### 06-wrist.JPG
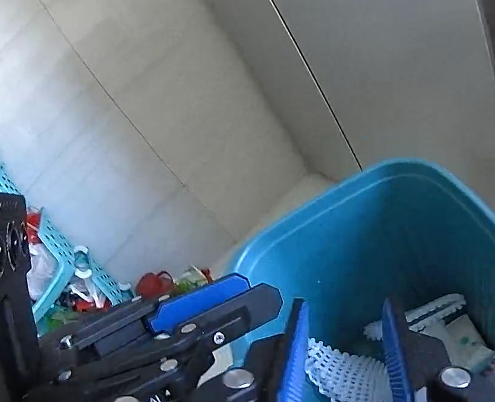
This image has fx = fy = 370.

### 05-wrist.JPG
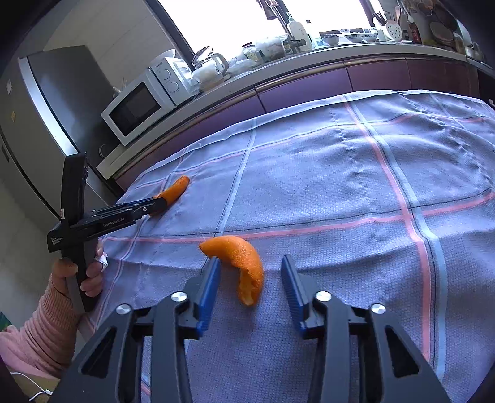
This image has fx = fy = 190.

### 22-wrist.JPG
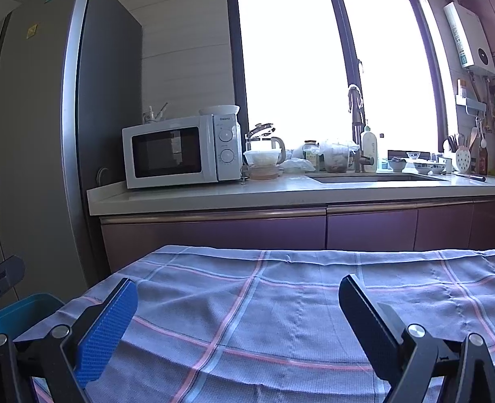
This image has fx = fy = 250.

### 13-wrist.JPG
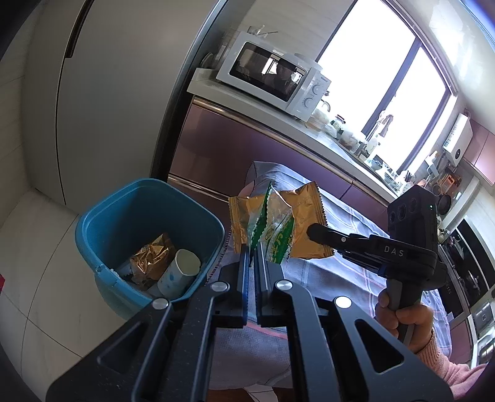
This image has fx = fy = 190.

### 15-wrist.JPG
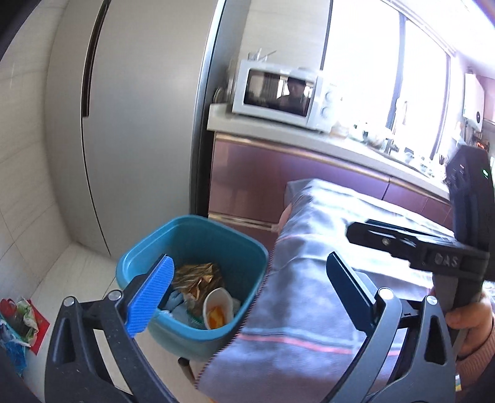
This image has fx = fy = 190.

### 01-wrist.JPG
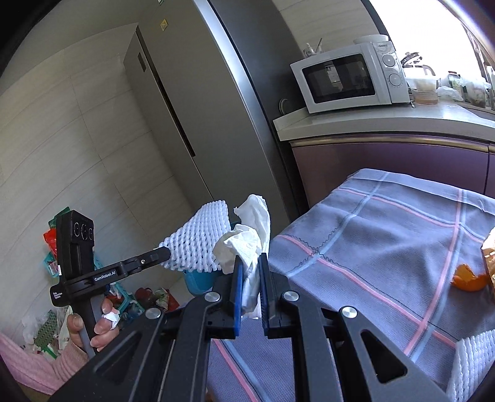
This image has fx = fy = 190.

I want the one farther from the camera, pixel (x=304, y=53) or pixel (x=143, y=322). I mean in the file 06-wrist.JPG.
Pixel (x=304, y=53)
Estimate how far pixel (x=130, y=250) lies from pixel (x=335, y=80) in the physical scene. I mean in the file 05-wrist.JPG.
Around 74.2 cm
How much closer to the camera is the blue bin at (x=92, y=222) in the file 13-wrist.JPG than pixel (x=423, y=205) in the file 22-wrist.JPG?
48.2 cm
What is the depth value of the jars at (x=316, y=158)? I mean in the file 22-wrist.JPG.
Around 122.9 cm
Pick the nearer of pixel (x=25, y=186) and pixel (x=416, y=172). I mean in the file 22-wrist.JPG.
Pixel (x=25, y=186)
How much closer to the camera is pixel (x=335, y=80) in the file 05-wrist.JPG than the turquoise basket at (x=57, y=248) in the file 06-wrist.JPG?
55.2 cm
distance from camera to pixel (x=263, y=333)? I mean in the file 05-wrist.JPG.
Around 10.1 cm
